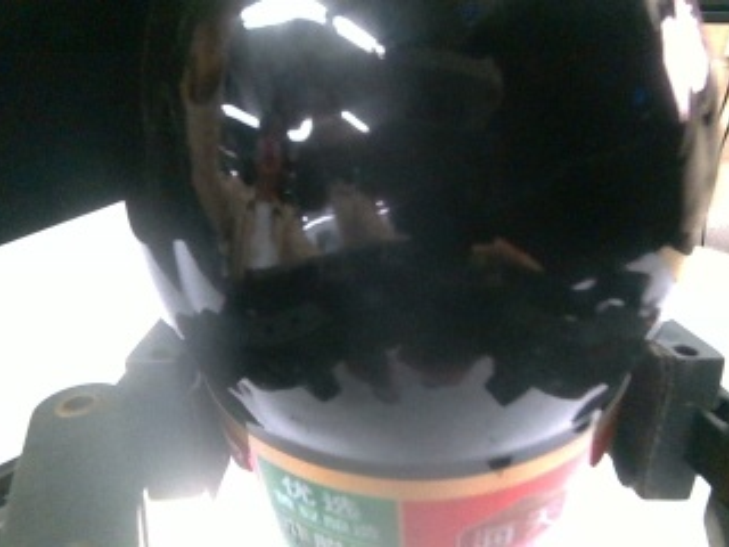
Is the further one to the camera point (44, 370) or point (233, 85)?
point (44, 370)

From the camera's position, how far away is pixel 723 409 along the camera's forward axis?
0.246 ft

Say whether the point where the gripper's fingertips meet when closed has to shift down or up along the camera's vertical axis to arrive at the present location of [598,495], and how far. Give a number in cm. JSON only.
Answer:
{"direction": "down", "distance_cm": 7.6}

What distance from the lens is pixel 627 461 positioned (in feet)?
0.276

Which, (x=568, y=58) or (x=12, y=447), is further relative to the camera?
(x=12, y=447)

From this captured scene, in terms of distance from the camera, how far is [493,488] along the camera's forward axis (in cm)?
6.6

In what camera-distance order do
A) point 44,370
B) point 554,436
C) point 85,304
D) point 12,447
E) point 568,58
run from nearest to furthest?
point 568,58 → point 554,436 → point 12,447 → point 44,370 → point 85,304

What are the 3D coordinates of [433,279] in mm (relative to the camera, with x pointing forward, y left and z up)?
(49, -7, -1)

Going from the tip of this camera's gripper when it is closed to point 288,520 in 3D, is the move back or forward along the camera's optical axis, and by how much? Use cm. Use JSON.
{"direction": "back", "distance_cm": 3.4}

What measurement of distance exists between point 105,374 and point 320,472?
0.228 metres

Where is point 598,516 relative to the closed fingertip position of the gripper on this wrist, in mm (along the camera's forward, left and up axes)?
(65, -77, -80)

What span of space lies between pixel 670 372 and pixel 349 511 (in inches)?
1.97

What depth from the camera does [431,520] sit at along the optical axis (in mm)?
68

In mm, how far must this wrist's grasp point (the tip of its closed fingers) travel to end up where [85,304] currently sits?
271

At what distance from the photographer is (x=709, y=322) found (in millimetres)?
256

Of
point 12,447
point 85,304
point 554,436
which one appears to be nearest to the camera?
point 554,436

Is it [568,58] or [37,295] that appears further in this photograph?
[37,295]

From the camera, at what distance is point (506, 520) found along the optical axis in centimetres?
7.1

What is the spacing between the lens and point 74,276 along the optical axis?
1.117 feet

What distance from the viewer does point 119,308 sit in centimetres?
30.5

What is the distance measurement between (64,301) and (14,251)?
10.9 cm

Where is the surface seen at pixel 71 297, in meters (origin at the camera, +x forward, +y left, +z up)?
(0.318, 0.192, -0.016)

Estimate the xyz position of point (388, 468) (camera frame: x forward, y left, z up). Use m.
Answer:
(0.062, -0.003, -0.025)

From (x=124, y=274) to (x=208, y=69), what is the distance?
328mm

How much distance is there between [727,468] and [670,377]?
0.013m

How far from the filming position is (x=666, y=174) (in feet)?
0.158
